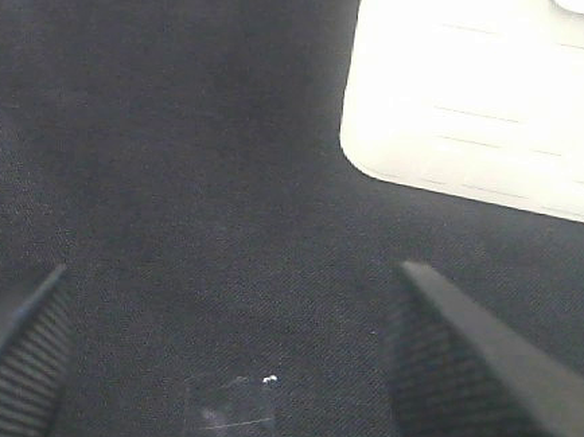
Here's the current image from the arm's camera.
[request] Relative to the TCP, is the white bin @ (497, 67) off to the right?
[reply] Yes.
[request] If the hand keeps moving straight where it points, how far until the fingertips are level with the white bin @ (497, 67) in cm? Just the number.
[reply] 22.3
